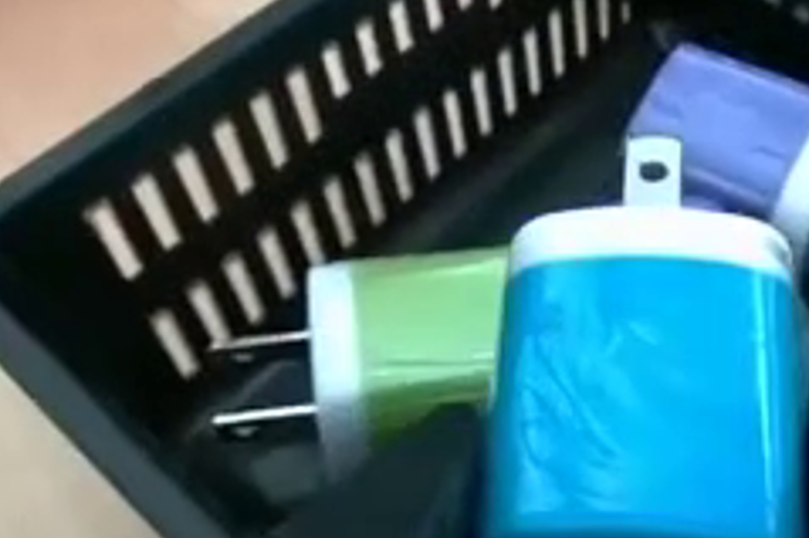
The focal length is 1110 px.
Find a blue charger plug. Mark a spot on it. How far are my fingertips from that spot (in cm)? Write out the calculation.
Where the fingertips would meet: pixel (636, 445), depth ~ 10.9 cm
Blue charger plug: pixel (644, 512), depth ~ 8.4 cm
Forward = object depth - fingertip depth = 8.4 - 10.9 = -2.5 cm
Right of the fingertips ~ -0.2 cm
Down from the fingertips ~ 0.1 cm
Straight-line distance = sqrt(forward**2 + right**2 + down**2) = sqrt((-2.5)**2 + (-0.2)**2 + 0.1**2) = 2.5 cm
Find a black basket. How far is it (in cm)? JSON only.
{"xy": [404, 106], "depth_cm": 17.5}
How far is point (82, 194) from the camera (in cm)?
13.7
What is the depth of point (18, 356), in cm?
12.0
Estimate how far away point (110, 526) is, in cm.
16.1
